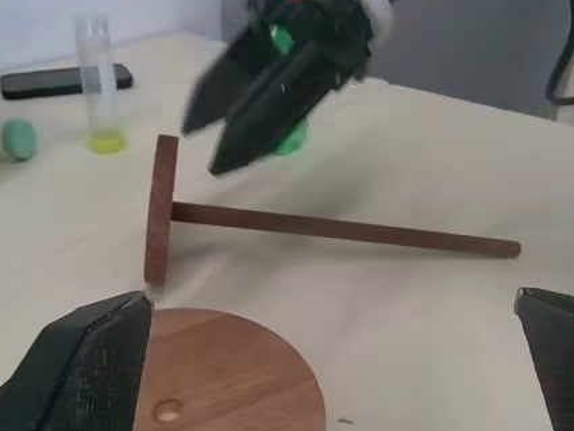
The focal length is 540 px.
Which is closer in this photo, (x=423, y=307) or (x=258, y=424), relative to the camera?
(x=258, y=424)

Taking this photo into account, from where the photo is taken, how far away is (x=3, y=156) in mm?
478

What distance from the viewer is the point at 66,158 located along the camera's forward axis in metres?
0.477

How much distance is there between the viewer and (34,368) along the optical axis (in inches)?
2.60

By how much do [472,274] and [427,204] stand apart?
0.303ft

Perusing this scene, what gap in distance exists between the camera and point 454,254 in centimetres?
36.2

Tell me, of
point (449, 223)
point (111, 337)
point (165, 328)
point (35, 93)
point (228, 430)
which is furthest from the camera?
point (35, 93)

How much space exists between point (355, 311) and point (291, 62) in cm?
14.3

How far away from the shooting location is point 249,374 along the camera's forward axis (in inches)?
9.78

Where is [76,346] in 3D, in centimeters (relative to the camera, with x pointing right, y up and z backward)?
(-2.8, -1.7, -7.0)

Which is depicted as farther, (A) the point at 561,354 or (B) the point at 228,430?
(B) the point at 228,430

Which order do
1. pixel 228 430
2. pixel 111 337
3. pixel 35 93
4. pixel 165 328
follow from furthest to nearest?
1. pixel 35 93
2. pixel 165 328
3. pixel 228 430
4. pixel 111 337

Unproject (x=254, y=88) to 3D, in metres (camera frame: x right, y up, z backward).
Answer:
(-0.015, 0.058, -0.250)

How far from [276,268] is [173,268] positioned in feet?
0.213

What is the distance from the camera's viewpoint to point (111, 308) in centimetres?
8.2

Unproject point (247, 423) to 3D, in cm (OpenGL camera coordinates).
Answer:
(-1.7, -9.0, -22.4)

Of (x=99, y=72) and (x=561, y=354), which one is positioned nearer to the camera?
(x=561, y=354)

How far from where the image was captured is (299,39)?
0.251 m

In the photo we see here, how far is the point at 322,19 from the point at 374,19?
0.024 meters

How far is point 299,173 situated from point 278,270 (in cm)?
14.4

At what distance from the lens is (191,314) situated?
0.936 feet

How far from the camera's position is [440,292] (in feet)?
1.068
